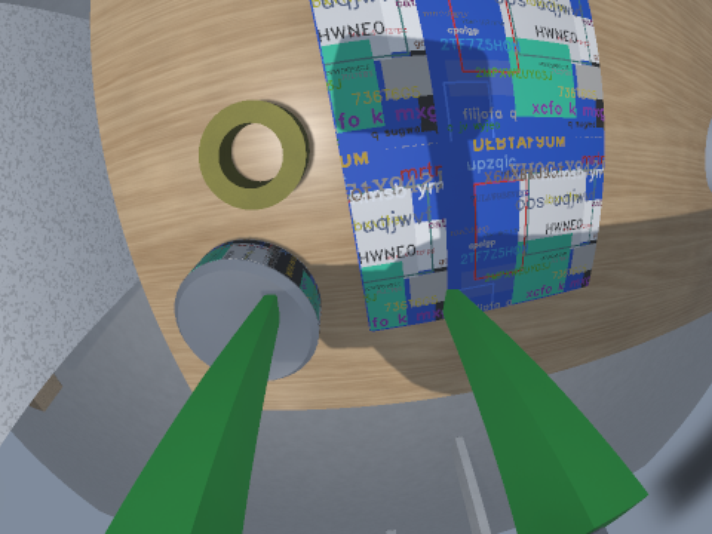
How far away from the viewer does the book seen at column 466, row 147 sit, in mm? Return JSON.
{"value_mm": 145}
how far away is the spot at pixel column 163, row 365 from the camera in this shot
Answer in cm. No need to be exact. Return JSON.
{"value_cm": 108}
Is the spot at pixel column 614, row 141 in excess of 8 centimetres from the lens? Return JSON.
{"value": true}
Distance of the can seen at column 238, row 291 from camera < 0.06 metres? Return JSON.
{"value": false}
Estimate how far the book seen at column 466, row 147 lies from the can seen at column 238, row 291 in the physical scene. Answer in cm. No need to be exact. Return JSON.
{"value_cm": 14}
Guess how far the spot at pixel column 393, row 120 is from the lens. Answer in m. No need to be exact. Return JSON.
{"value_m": 0.14}
